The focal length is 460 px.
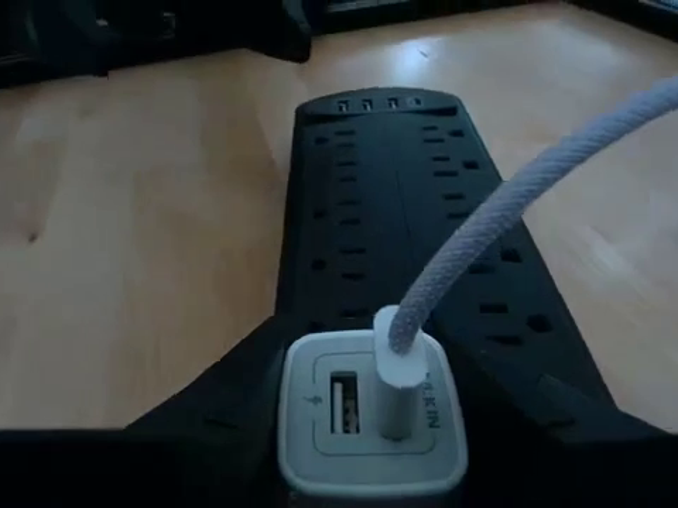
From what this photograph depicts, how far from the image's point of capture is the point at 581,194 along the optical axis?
183mm

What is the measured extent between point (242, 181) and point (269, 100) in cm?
7.0

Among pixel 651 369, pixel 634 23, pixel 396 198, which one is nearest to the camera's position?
pixel 651 369

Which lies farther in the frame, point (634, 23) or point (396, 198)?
point (634, 23)

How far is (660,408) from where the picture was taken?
0.407ft

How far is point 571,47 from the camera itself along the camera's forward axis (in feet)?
0.90

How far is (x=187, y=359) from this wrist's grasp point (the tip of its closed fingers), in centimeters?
6.0

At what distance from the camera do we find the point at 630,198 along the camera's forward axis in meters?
0.18

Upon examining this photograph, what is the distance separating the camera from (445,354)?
0.09m

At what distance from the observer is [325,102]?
0.22 meters

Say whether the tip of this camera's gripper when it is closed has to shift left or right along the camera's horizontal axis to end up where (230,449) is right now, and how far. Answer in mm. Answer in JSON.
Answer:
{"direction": "left", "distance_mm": 17}

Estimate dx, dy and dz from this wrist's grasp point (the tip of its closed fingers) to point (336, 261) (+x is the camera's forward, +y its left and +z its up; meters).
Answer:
(0.041, 0.005, 0.016)

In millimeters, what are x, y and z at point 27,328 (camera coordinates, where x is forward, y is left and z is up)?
(147, 105, -25)

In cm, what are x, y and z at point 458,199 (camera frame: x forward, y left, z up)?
(17.5, -4.5, 2.1)

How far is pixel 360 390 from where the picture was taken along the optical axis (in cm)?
7.8

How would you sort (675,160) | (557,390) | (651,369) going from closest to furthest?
(557,390) < (651,369) < (675,160)

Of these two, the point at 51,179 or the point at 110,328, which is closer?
the point at 110,328

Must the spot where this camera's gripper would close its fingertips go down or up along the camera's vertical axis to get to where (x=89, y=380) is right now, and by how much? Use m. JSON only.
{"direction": "down", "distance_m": 0.020}

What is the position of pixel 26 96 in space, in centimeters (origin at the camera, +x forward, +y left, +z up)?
(26.0, 18.6, 9.4)

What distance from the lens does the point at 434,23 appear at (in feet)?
1.00

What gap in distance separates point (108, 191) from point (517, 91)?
20.8 cm

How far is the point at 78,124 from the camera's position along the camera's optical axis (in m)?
0.23

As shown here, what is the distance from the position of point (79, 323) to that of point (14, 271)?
0.139 feet

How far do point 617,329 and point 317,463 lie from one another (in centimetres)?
11.3

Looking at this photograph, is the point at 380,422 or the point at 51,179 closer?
the point at 380,422

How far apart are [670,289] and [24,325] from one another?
8.35 inches
